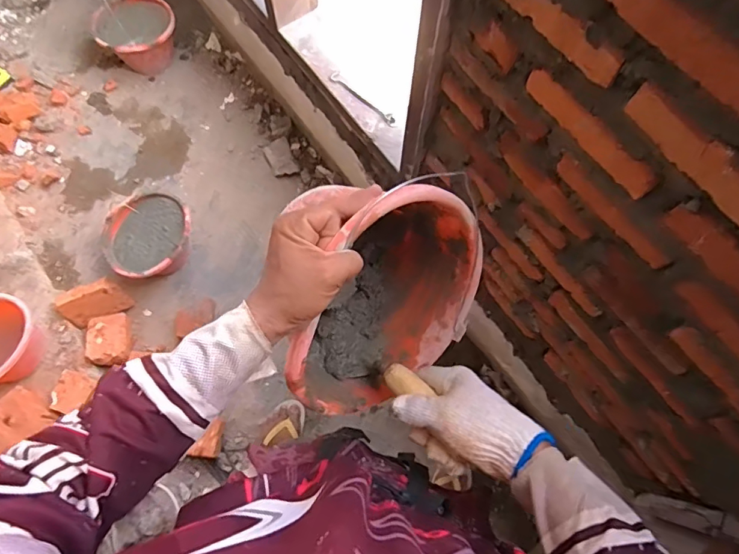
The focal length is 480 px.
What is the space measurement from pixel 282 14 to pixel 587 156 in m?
0.937

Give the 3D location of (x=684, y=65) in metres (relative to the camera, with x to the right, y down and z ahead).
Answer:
(0.265, -0.178, 0.400)

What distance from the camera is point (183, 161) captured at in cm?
162.9

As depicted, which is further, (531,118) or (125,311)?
(125,311)

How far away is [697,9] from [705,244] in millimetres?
231

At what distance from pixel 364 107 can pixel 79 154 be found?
1.110m

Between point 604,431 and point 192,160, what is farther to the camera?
point 192,160

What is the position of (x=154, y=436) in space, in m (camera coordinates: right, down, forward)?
(-0.158, 0.117, 0.350)

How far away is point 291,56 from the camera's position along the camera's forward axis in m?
1.268

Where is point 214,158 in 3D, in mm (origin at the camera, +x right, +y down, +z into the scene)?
(-529, -403, 1621)

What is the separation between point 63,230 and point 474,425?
160.3 centimetres

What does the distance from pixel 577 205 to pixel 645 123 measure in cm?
18.0

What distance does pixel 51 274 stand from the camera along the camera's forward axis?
150.5 cm

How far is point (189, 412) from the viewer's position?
364 mm

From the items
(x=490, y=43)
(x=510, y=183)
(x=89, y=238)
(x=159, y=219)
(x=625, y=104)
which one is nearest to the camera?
(x=625, y=104)

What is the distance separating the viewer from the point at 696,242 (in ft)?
1.625

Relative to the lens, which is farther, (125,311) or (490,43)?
(125,311)

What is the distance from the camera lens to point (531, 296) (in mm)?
932

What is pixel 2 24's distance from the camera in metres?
1.750

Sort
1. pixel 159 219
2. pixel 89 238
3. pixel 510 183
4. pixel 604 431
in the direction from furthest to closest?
1. pixel 89 238
2. pixel 159 219
3. pixel 604 431
4. pixel 510 183

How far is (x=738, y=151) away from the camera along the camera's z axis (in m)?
0.405

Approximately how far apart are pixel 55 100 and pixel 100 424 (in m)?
1.780

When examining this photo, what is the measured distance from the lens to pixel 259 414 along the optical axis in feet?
4.446
